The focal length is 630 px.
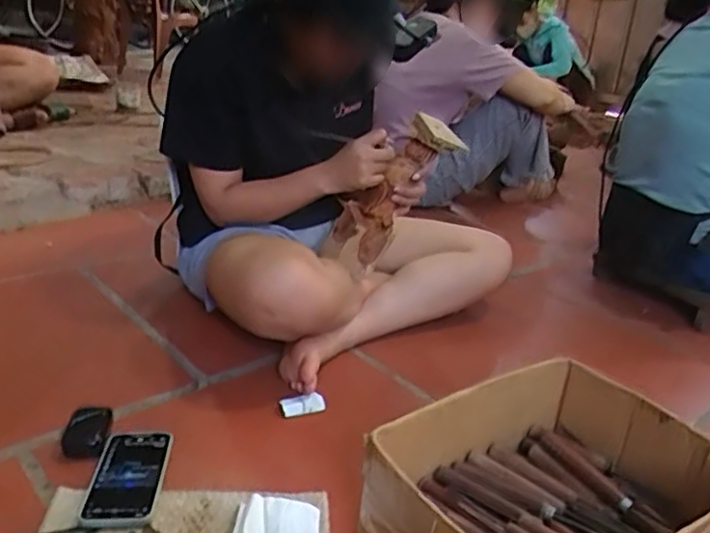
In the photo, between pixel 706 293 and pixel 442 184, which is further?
pixel 442 184

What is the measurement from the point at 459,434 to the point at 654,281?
729 millimetres

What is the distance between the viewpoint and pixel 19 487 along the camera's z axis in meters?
0.723

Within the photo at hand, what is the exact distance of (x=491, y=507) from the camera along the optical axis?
66.1 cm

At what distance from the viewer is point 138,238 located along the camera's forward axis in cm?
144.5

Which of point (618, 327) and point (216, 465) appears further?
point (618, 327)

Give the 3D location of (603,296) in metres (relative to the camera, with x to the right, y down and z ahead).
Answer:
(0.518, 0.063, 1.322)

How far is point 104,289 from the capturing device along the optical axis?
3.885 feet

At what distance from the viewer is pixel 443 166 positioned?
1741 millimetres

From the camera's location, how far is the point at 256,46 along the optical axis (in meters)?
0.970

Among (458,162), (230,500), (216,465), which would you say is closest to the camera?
(230,500)

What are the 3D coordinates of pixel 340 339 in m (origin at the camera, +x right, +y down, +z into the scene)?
(-0.025, 0.120, 1.043)

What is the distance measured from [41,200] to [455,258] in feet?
3.156

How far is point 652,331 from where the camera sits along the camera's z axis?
3.974 feet

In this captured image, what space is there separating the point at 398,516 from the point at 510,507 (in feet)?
0.490

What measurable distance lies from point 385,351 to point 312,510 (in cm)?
40.6

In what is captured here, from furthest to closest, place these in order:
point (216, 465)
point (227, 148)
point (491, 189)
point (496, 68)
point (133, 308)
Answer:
point (491, 189), point (496, 68), point (133, 308), point (227, 148), point (216, 465)

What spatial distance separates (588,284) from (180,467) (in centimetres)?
92.4

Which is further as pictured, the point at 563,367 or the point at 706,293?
the point at 706,293

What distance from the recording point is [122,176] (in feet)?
5.206

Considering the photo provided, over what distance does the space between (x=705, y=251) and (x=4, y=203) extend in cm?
144.7

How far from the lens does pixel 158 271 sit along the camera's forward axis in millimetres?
1195

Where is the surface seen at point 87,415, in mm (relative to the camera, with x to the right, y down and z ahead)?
(-350, 195, 830)
